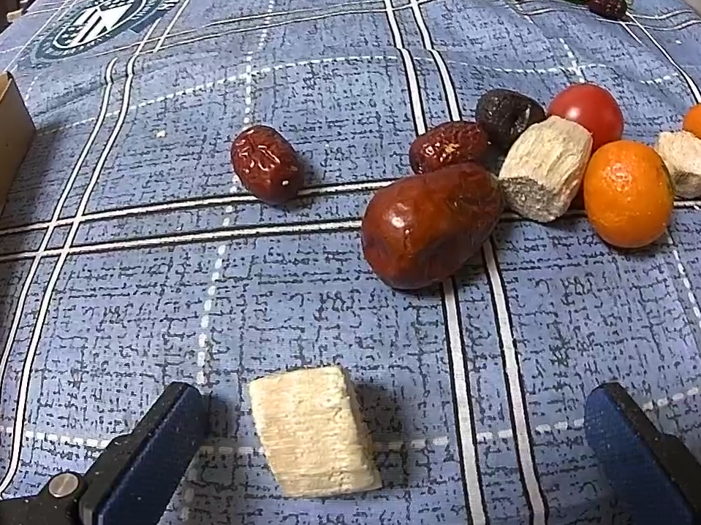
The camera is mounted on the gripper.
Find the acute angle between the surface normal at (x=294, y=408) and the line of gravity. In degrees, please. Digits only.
5
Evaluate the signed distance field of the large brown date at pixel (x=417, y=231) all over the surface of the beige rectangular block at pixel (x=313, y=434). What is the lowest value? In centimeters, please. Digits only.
3
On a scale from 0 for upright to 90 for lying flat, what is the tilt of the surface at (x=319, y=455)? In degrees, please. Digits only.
69
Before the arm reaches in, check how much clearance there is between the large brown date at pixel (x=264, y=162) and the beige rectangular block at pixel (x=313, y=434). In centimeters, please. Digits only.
7
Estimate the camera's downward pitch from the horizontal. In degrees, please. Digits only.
57
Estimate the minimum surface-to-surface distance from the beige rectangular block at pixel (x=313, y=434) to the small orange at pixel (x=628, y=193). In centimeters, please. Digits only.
9
